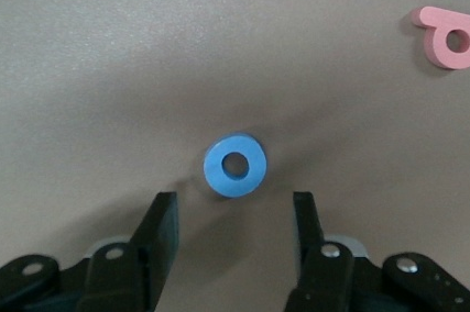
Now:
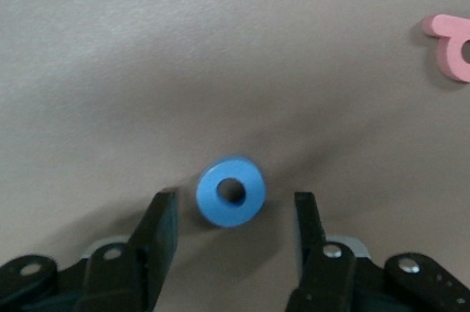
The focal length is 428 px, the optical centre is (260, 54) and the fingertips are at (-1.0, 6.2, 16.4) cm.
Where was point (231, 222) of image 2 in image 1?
[236, 193]
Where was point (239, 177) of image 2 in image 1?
[242, 151]
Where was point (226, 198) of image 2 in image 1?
[231, 171]
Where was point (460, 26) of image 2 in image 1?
[445, 18]
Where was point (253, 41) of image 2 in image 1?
[257, 27]
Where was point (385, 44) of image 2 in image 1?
[377, 33]
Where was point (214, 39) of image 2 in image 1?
[220, 25]
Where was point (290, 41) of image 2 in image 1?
[290, 29]
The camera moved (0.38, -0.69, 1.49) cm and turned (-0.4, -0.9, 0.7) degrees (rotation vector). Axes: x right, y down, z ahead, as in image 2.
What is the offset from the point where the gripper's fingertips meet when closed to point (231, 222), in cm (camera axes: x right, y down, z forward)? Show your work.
Match in image 1: (236, 193)
Lens distortion: small
With the camera's turn undone = (236, 193) rotated by (0.4, 0.9, -0.7) degrees = (244, 190)
Parallax in y = 190 - 222 = -32 px
Pixels from centre = 190 - 54 = 136 px
Depth = (focal length * move down - pixels from centre * move ahead) / parallax = (428 * (-0.69) - 136 * 1.49) / (-32) = (-295.32 - 202.64) / (-32) = -497.96 / (-32) = 15.6 cm
Right of the camera = (x - centre x) * depth / focal length = (231 - 260) * 15.6 / 428 = -1.1 cm
Down from the camera = (y - centre y) * depth / focal length = (222 - 54) * 15.6 / 428 = 6.1 cm
From the fingertips = (right, down, depth) - fingertips = (-1.1, 6.1, 15.6) - (-1.0, 6.2, 16.4) = (-0.1, -0.1, -0.8) cm
If I closed now, would that point be between the fingertips? yes
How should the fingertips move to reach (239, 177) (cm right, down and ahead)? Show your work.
Match in image 1: (242, 151)
Lens distortion: small
With the camera's turn undone = (242, 151) rotated by (0.4, 0.9, -0.7) degrees = (250, 148)
Parallax in y = 148 - 177 = -29 px
Pixels from centre = 148 - 54 = 94 px
Depth = (focal length * move down - pixels from centre * move ahead) / parallax = (428 * (-0.69) - 94 * 1.49) / (-29) = (-295.32 - 140.06) / (-29) = -435.38 / (-29) = 15.0 cm
Right of the camera = (x - centre x) * depth / focal length = (239 - 260) * 15.0 / 428 = -0.7 cm
Down from the camera = (y - centre y) * depth / focal length = (177 - 54) * 15.0 / 428 = 4.3 cm
From the fingertips = (right, down, depth) - fingertips = (-0.7, 4.3, 15.0) - (-1.0, 6.2, 16.4) = (0.3, -1.9, -1.4) cm
If I closed now, would that point be between the fingertips? no
